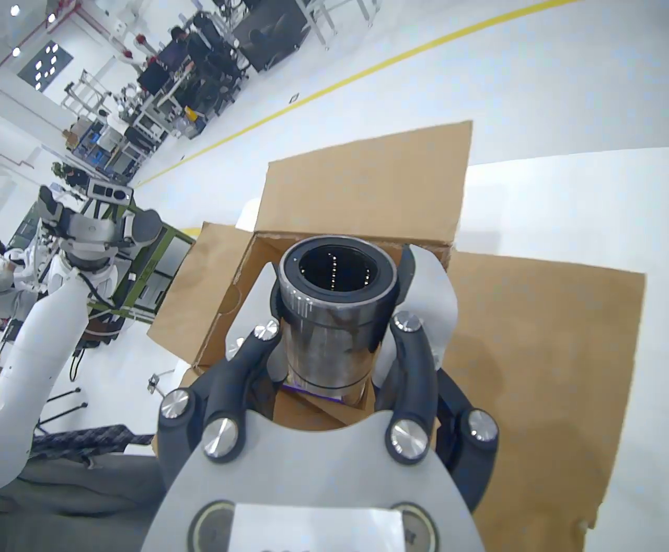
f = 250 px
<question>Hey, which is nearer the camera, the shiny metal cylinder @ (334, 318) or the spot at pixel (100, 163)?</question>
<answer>shiny metal cylinder @ (334, 318)</answer>
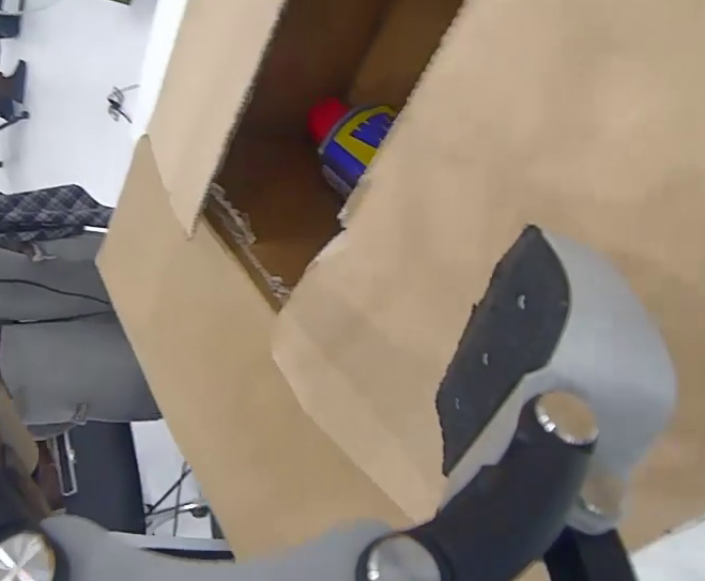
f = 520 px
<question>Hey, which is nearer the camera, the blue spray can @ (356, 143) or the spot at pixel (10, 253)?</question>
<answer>blue spray can @ (356, 143)</answer>
